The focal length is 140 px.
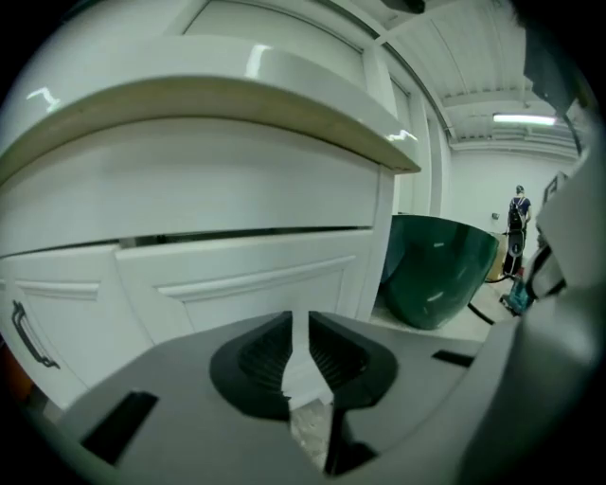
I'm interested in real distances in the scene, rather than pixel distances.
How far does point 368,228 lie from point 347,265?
65 millimetres

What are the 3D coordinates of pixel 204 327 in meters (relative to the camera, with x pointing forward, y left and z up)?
(0.119, 0.102, -0.088)

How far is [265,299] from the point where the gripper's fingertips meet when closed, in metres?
0.056

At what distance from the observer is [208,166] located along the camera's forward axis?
0.090 m

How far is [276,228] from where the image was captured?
133 millimetres

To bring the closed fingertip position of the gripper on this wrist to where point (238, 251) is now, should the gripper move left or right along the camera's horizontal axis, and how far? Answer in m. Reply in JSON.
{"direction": "left", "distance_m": 0.062}

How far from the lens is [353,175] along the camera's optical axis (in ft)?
0.532

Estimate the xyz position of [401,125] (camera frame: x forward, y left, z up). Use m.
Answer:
(0.131, -0.128, 0.151)

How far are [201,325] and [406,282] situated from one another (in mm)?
865

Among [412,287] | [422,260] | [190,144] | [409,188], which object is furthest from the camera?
[409,188]

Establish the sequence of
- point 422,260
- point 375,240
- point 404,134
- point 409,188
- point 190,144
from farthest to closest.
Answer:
point 409,188
point 422,260
point 375,240
point 404,134
point 190,144

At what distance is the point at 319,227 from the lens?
0.518ft

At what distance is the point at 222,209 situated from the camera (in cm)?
10.4

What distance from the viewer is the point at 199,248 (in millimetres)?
98

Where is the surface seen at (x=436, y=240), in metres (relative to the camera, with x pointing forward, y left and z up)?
(0.457, -0.542, 0.010)

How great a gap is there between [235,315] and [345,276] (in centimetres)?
14.7

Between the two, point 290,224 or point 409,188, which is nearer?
point 290,224

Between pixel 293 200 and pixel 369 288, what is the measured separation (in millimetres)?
212

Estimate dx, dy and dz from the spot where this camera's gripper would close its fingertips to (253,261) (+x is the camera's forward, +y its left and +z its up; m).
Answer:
(0.014, 0.052, 0.036)

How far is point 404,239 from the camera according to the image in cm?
58.1

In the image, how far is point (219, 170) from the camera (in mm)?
95

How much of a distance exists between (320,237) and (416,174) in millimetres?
2176

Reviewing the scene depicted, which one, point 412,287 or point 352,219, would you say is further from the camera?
point 412,287

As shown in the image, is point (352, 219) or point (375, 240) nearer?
point (352, 219)

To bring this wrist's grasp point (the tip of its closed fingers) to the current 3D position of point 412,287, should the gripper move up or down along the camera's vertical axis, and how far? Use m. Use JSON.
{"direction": "down", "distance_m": 0.186}

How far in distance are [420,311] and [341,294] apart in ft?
2.640

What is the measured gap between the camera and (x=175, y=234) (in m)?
0.090
